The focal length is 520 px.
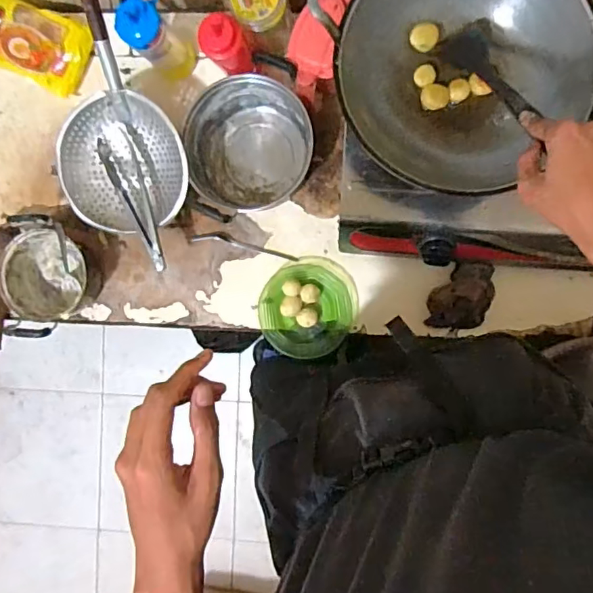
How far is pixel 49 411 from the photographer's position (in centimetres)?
153.5

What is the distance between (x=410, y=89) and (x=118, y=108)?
16.69 inches

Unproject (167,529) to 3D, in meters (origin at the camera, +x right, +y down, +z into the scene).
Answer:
(-0.086, 0.153, 0.351)

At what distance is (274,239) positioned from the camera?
86.0 cm

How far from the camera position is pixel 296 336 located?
33.23 inches

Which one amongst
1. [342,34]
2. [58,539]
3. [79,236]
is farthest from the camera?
[58,539]

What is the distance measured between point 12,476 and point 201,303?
42.81 inches

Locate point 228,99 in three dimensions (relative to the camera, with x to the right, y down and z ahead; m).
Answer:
(-0.104, -0.301, 0.790)

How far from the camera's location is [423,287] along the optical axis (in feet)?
2.70

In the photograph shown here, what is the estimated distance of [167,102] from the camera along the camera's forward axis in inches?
34.08

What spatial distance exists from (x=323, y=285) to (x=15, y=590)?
141.7 centimetres

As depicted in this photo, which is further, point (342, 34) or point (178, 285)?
point (178, 285)

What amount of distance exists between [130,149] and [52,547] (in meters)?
1.32

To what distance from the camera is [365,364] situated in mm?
850

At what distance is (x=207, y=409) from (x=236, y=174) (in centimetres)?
54.7

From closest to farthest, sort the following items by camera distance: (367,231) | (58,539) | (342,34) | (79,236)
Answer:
(342,34), (367,231), (79,236), (58,539)

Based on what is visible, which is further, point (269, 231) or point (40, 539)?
point (40, 539)

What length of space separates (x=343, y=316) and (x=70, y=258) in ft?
1.49

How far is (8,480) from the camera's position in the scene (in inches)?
61.05

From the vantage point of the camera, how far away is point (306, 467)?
2.741ft

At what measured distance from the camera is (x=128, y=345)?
4.947 feet

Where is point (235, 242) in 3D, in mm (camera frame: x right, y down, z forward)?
(-100, -90, 858)

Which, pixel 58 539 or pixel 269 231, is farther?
pixel 58 539
